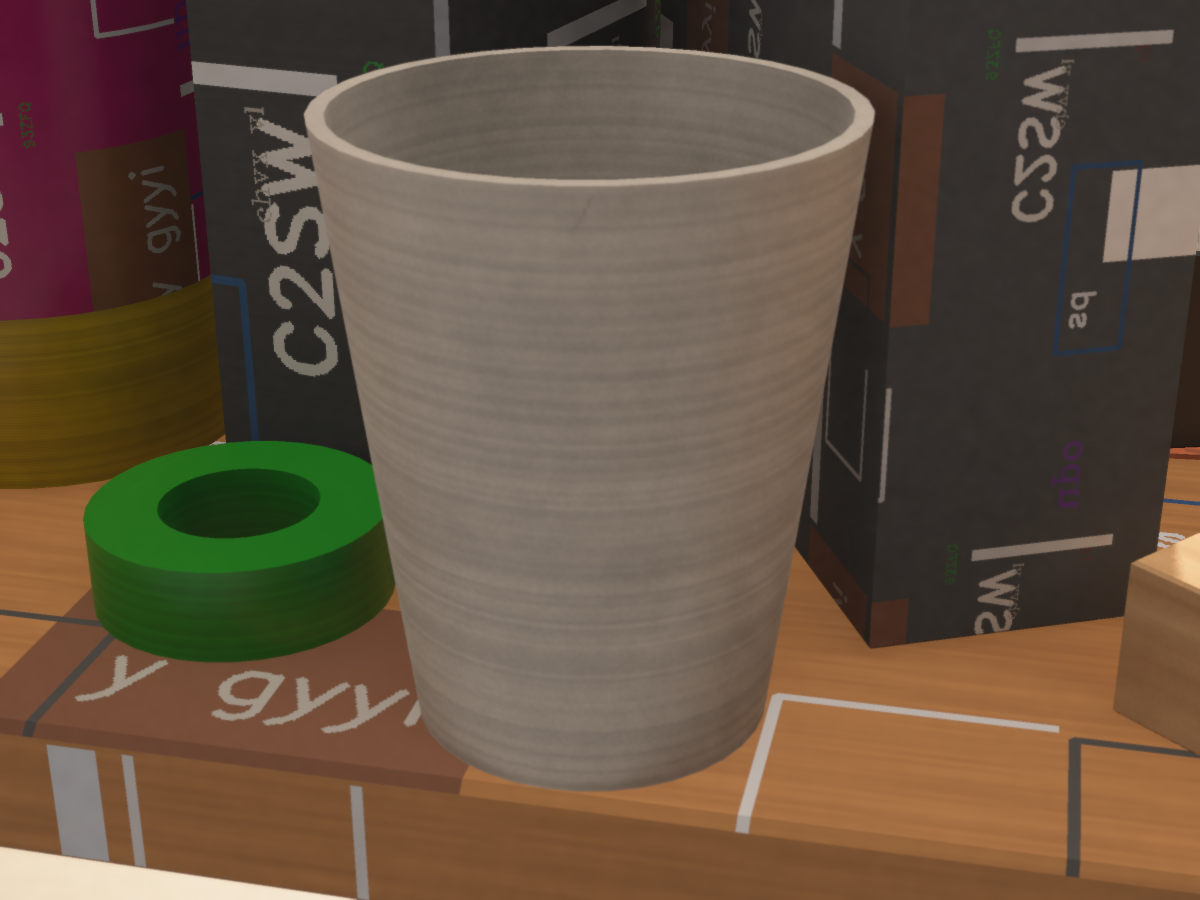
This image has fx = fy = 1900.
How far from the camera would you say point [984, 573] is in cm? That's 35.7 cm.
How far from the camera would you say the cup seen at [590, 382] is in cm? That's 27.8 cm.
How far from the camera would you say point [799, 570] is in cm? That's 39.0 cm.
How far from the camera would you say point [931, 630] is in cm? That's 35.9 cm.
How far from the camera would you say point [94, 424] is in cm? That's 42.2 cm.
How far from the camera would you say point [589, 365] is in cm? That's 27.6 cm.
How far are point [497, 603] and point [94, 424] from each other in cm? Close to 15.7 cm.
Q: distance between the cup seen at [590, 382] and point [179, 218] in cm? I'd say 17.5 cm.
